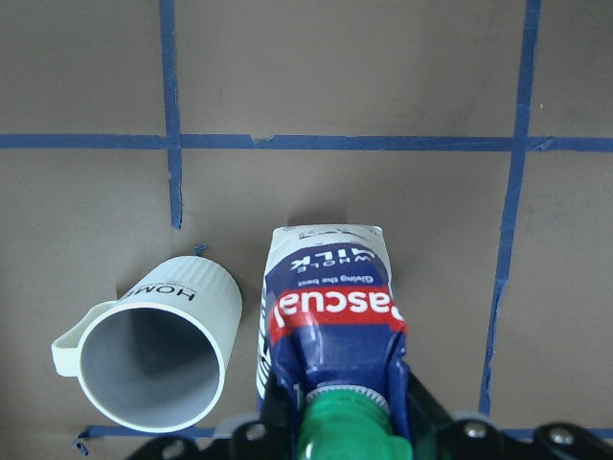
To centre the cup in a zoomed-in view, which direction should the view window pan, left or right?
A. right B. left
B. left
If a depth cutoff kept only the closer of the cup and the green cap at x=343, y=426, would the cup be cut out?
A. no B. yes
B. yes
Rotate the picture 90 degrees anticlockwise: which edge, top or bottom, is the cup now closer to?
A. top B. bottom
B. bottom
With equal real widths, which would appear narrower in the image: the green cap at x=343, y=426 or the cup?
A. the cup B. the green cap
A. the cup
